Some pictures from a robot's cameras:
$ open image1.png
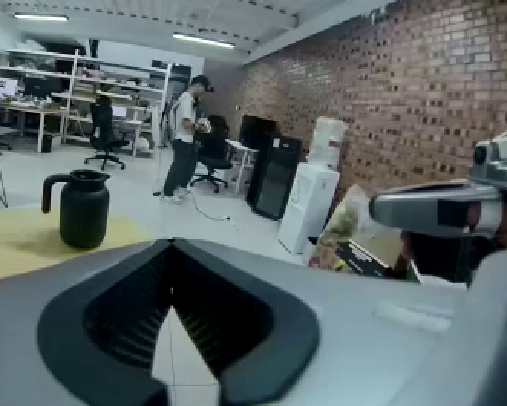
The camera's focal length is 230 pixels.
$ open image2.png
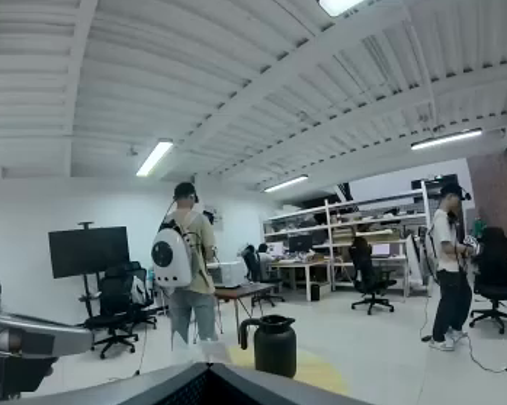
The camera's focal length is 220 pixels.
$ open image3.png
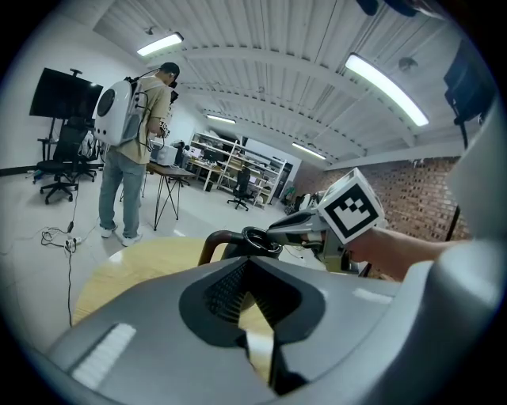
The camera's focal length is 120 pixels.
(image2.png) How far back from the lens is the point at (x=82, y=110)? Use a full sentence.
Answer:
The point at (x=82, y=110) lies at roughly 222 cm from the camera.
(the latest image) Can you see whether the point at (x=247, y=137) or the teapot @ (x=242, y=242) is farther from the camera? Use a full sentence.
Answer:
Between the point at (x=247, y=137) and the teapot @ (x=242, y=242), the greater distance from the camera belongs to the point at (x=247, y=137).
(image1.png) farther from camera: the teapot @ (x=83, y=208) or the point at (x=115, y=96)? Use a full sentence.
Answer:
Of the two, the teapot @ (x=83, y=208) and the point at (x=115, y=96), the farther is the point at (x=115, y=96).
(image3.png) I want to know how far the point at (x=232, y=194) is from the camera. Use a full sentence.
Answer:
The camera sees the point at (x=232, y=194) at a depth of 455 cm.
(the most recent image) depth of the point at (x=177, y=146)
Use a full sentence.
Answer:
Measured from the camera, the point at (x=177, y=146) is 263 cm away.
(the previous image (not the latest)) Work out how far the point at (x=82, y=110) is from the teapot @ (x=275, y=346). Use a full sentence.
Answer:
The teapot @ (x=275, y=346) lies at a distance from the point at (x=82, y=110) of about 312 cm.
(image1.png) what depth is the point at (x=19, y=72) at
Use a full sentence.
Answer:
The z-distance from the camera to the point at (x=19, y=72) is 264 cm.
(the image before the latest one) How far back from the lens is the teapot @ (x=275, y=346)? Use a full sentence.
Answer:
The camera sees the teapot @ (x=275, y=346) at a depth of 54 cm.
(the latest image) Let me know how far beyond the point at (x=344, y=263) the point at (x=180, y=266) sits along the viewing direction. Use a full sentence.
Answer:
Subtracting the depth of the point at (x=344, y=263) from that of the point at (x=180, y=266) gives 18 cm.
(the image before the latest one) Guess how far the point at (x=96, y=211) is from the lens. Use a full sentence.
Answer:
The point at (x=96, y=211) appears at a camera distance of 345 cm.
